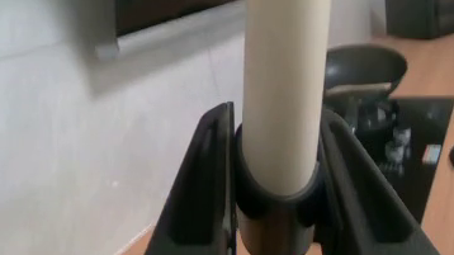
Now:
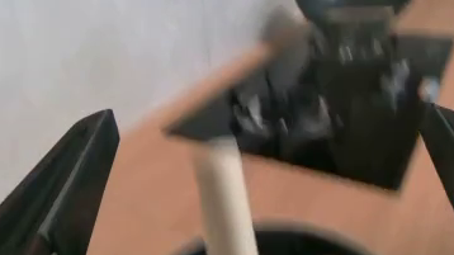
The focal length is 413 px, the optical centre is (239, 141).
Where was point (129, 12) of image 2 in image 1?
[156, 115]
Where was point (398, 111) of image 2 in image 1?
[405, 173]
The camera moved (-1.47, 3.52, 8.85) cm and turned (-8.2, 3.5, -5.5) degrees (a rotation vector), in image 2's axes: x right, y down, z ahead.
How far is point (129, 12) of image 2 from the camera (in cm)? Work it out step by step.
In image 1: (156, 115)
Lens distortion: small
Without the rotation = (156, 115) rotated by (8.2, -3.5, 5.5) degrees = (133, 45)
Shift in y = 45 - 12 = 33 px
Pixels from centre = 45 - 141 = -96 px
Depth = (focal length × move down - pixels from centre × move ahead) / shift = (413 × 3.52 - (-96) × 8.85) / 33 = (1453.76 - (-849.6)) / 33 = 2303.36 / 33 = 69.8 cm
